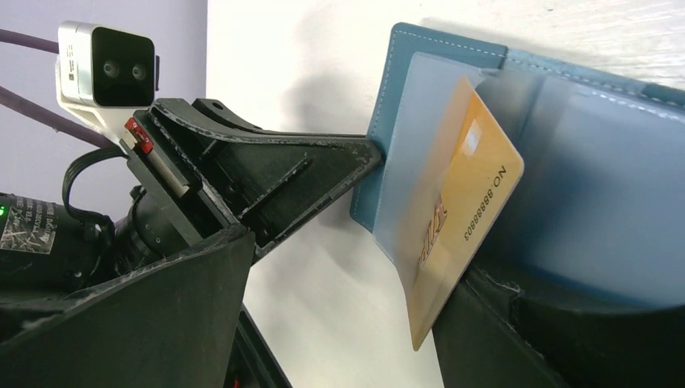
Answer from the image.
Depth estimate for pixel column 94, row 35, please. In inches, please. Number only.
6.9
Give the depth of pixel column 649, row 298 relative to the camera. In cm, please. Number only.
9.1
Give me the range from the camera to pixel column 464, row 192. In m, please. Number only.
0.105
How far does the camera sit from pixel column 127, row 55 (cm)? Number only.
19.5
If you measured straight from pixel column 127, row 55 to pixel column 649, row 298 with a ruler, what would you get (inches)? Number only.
9.9
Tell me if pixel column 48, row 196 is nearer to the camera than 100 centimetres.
Yes
